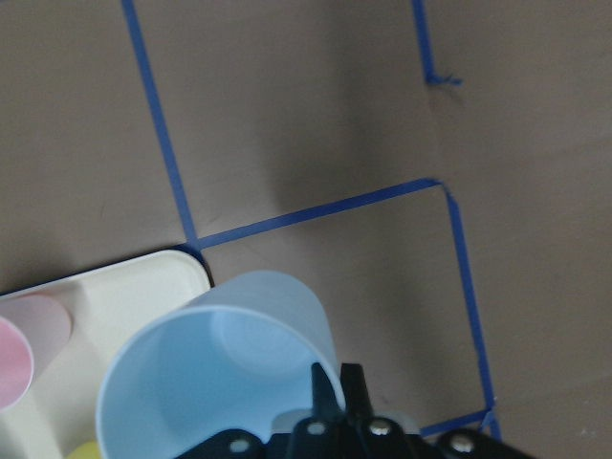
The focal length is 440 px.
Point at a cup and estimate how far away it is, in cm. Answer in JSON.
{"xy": [222, 363], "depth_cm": 20.4}
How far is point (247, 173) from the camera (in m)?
0.408
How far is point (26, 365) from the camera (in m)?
0.355
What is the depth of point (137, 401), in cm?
16.2
